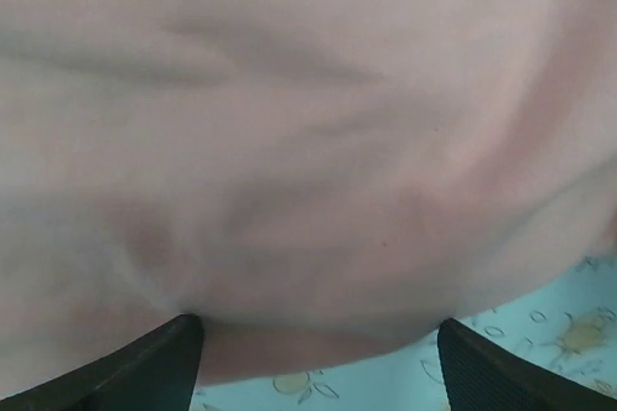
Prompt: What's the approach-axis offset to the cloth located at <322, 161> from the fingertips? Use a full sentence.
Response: Ignoring sideways offset, the cloth located at <322, 161> is ahead of the fingertips along the approach axis by 21 mm.

